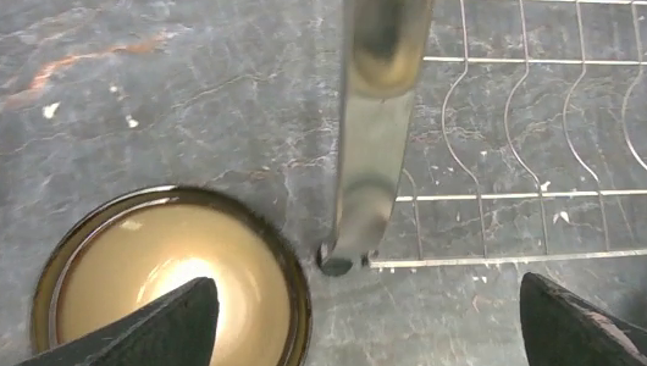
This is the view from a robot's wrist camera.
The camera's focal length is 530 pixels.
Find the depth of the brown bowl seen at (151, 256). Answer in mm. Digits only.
258
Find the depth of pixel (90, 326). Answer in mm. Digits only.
252
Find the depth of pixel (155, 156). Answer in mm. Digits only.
334
